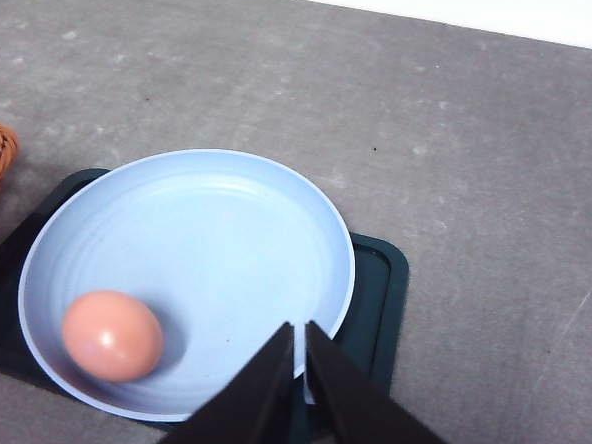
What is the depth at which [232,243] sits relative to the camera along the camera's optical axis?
1.036 ft

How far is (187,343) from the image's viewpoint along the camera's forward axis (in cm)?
26.7

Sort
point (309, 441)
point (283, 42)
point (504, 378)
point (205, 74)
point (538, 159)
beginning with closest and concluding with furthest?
point (309, 441) < point (504, 378) < point (538, 159) < point (205, 74) < point (283, 42)

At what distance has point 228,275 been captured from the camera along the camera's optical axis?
0.984 ft

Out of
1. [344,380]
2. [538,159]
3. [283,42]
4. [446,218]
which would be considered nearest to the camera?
[344,380]

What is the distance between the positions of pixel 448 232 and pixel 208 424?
304 millimetres

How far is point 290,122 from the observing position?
0.43 m

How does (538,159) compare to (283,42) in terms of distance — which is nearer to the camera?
(538,159)

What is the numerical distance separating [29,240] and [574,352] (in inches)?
14.37

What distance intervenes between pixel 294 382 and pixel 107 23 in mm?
564

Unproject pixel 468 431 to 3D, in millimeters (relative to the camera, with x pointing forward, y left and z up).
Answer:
(247, -94, -115)

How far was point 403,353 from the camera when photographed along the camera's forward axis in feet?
0.91

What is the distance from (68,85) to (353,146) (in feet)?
0.95

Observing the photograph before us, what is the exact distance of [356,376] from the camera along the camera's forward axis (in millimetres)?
91

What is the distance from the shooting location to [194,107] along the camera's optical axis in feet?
1.44

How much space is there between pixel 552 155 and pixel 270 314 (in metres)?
0.31

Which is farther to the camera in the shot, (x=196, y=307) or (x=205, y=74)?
(x=205, y=74)

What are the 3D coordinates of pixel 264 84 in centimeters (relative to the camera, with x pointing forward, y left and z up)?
(47.3, 3.3, 14.3)

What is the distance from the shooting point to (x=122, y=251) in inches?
12.09

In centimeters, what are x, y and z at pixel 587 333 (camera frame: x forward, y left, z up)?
(29.2, -18.9, -7.2)

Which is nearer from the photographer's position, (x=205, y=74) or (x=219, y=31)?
(x=205, y=74)

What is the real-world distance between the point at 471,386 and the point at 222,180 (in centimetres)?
21.7

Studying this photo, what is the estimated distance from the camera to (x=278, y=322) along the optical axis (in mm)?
279
